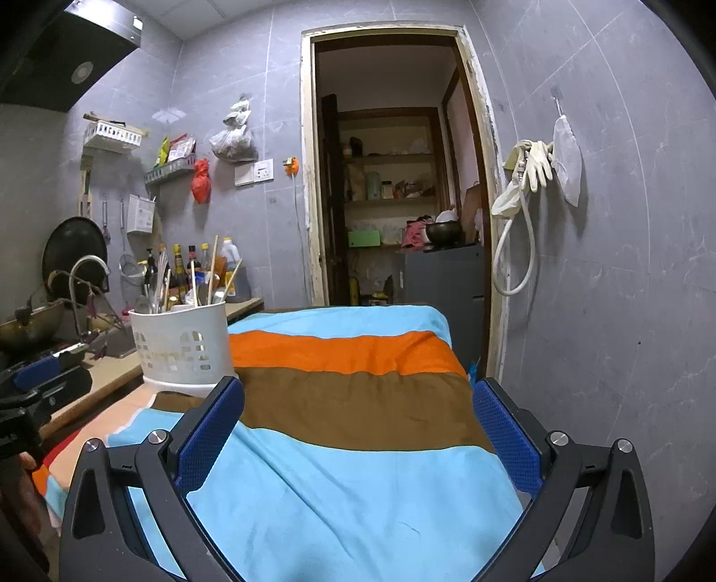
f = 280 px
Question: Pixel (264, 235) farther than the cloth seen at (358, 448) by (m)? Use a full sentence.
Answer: Relative to the camera, pixel (264, 235) is deeper than the cloth seen at (358, 448) by 0.784 metres.

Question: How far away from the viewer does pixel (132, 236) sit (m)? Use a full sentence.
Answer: In camera coordinates, pixel (132, 236) has a depth of 0.862 metres.

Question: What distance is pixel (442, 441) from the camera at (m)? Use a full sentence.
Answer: Seen from the camera, pixel (442, 441) lies at a depth of 0.230 metres.

